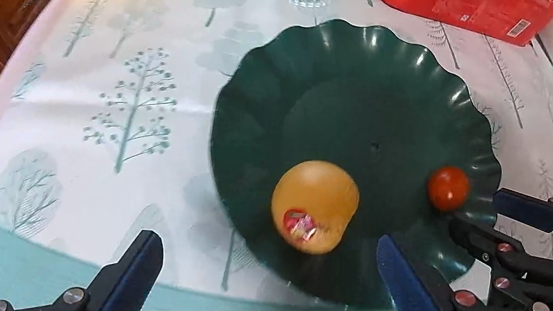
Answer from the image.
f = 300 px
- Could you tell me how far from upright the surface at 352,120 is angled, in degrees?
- 89°.
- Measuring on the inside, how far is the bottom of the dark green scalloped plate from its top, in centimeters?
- 2 cm.
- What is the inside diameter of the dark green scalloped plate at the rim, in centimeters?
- 22 cm.
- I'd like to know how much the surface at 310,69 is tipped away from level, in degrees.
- 21°.
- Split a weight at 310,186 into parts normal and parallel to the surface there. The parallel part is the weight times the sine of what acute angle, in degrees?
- 12°.
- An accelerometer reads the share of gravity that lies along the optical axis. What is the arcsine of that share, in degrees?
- 66°.
